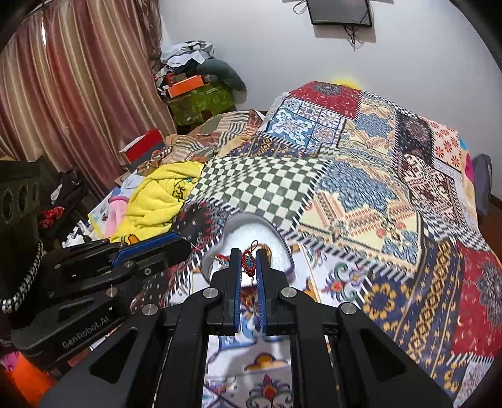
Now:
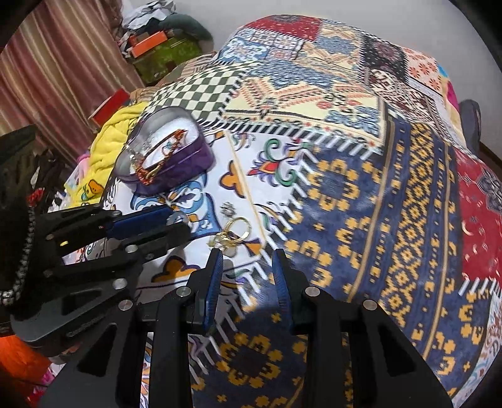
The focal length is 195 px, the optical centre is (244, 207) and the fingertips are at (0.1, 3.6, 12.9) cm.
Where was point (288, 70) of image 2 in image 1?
[352, 184]
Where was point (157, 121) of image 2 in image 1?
[239, 223]
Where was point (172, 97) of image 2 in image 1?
[242, 188]
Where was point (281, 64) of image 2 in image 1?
[343, 171]
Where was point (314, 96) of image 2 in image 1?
[374, 222]
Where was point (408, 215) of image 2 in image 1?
[422, 317]
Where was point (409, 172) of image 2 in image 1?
[429, 288]
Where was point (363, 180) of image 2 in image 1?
[399, 297]
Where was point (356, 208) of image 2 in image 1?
[391, 316]
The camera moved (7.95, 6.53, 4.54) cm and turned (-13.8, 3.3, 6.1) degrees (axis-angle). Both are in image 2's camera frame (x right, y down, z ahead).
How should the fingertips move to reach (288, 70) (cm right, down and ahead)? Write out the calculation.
In image 1: (352, 184)
Lens distortion: too large to triangulate
Depth ≈ 19.7 cm
Right of the camera ≈ 5.6 cm
Down from the camera ≈ -17.4 cm
Offset = (right, down, depth) − fingertips = (5.6, -17.4, 19.7) − (0.1, 3.6, 12.9) = (5.5, -21.0, 6.8) cm
Between the fingers? no
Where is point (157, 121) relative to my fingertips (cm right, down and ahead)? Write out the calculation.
In image 1: (239, 223)
Lens distortion: too large to triangulate
Depth ≈ 20.0 cm
Right of the camera ≈ -10.4 cm
Down from the camera ≈ -10.3 cm
Offset = (right, down, depth) − fingertips = (-10.4, -10.3, 20.0) − (0.1, 3.6, 12.9) = (-10.5, -13.9, 7.1) cm
Between the fingers? no
